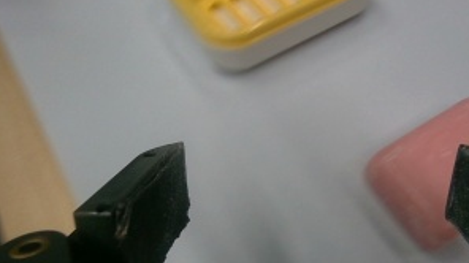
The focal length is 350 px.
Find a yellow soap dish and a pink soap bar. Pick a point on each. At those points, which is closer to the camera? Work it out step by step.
Yellow soap dish: pixel (257, 3), depth ≈ 24.8 cm
Pink soap bar: pixel (407, 173), depth ≈ 16.3 cm
Comparison: 16.3 < 24.8
Closer: pink soap bar
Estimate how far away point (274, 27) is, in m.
0.206
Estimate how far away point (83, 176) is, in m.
0.193
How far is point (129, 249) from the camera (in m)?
0.066
